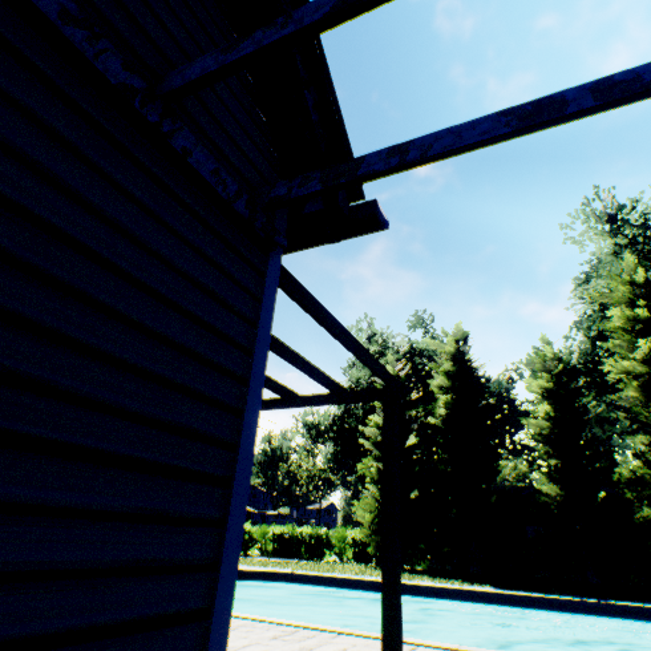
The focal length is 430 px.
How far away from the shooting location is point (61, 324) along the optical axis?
145 cm

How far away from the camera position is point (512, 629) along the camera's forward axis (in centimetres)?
1389

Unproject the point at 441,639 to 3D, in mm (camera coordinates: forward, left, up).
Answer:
(14641, -3912, -10473)

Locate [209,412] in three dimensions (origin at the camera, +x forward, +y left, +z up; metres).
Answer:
(2.01, 0.54, -0.40)

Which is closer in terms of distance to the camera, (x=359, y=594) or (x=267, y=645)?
(x=267, y=645)

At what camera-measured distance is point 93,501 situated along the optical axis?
1474mm

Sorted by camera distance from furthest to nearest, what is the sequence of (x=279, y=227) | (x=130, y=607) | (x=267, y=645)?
(x=267, y=645) → (x=279, y=227) → (x=130, y=607)

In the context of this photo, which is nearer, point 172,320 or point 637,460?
point 172,320

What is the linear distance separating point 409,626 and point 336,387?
13710mm

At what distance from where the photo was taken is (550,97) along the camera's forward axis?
1.90m

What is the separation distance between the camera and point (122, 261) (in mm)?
1694

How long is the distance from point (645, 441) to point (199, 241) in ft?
85.3

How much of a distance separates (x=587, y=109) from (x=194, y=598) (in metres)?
2.66

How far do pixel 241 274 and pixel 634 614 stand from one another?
16.6m

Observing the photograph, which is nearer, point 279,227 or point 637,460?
point 279,227

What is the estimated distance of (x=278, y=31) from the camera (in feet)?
5.44

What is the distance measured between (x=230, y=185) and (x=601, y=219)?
122 feet

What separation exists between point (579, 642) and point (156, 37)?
17.6 m

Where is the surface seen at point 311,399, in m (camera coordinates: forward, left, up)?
(5.87, 0.18, -0.99)

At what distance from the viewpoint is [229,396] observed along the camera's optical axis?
7.06 ft

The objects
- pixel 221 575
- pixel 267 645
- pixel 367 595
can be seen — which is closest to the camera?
pixel 221 575

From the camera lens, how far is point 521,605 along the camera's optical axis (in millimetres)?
14013

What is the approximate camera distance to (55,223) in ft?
4.82
